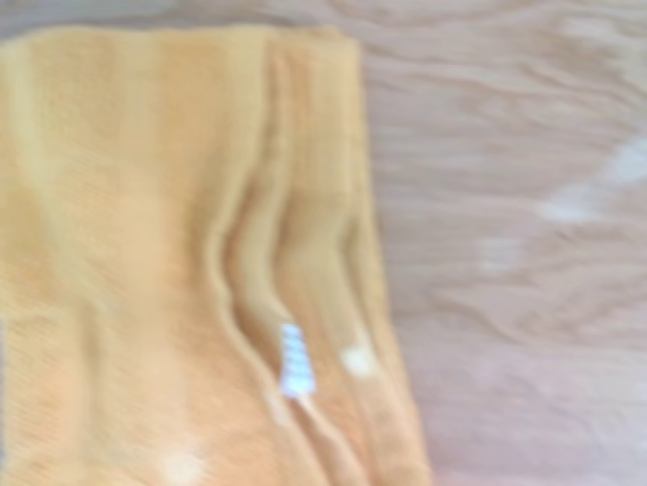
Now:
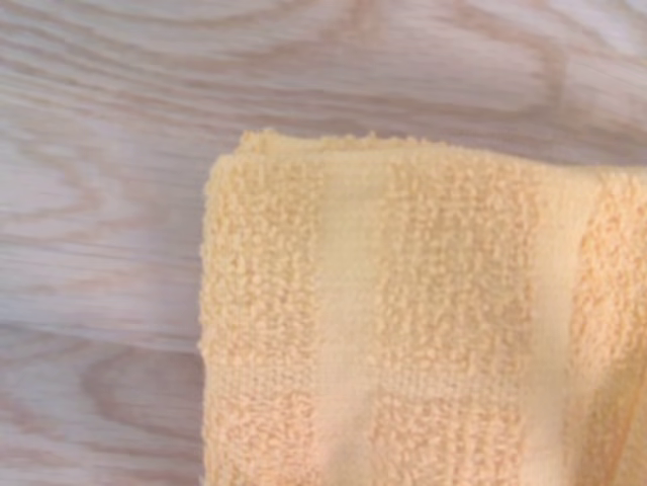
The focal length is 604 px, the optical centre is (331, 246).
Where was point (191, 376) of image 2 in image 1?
out of view
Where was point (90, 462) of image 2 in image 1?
out of view
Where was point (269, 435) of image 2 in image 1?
out of view
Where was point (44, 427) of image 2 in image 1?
out of view
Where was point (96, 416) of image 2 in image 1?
out of view
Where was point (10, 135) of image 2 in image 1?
out of view
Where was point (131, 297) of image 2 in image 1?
out of view
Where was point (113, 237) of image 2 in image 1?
out of view
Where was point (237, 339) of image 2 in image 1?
out of view
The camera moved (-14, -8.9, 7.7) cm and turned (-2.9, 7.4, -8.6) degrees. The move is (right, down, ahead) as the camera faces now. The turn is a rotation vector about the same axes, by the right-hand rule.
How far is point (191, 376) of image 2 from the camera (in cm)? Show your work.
Same point in image 1: out of view, so can't triangulate
Depth ≈ 15.4 cm
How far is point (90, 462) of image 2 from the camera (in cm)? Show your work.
Same point in image 1: out of view, so can't triangulate
Depth ≈ 15.0 cm
